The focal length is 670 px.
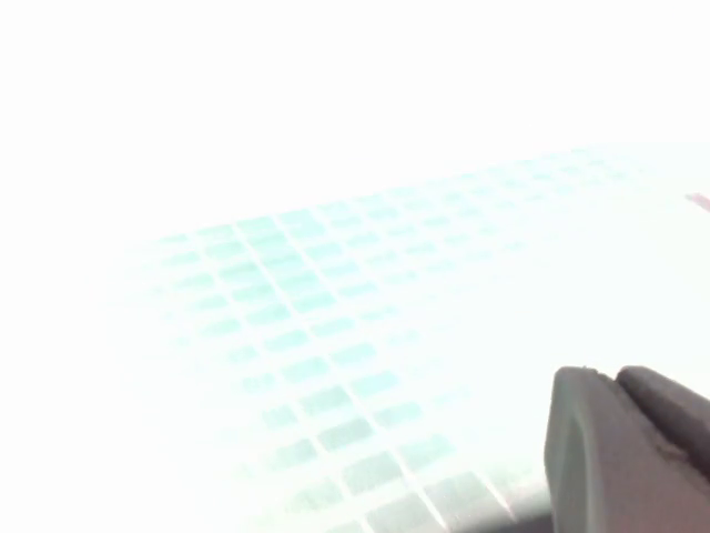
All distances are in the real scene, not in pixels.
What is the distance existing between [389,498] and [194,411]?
0.575 ft

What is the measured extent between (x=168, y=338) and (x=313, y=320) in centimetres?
13.3

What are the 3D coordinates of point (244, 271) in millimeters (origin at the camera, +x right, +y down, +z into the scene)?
(-109, -4, 682)

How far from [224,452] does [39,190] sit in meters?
0.333

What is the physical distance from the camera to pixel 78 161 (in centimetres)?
66.0

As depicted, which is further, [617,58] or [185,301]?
[617,58]

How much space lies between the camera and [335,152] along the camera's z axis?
0.786 meters

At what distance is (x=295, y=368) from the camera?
0.578m

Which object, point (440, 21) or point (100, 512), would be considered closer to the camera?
point (100, 512)

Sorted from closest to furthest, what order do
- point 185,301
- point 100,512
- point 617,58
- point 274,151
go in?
1. point 100,512
2. point 185,301
3. point 274,151
4. point 617,58

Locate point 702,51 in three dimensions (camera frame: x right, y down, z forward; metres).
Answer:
(0.493, -0.314, 0.946)

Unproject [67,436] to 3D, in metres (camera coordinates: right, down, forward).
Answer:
(-0.222, 0.126, 0.527)

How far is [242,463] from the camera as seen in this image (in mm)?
508

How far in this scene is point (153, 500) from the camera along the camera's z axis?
0.483 m

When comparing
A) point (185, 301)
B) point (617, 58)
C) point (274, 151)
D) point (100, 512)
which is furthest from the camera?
point (617, 58)

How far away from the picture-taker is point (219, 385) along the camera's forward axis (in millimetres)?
568

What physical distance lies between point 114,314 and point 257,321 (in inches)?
5.40

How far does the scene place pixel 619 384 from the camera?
4.07 inches

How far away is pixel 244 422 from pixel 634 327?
0.340 metres

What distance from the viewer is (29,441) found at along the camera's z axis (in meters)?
0.523

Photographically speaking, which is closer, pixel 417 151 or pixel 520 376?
pixel 520 376

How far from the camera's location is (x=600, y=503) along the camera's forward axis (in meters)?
0.073

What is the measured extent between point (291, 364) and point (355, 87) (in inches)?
13.34
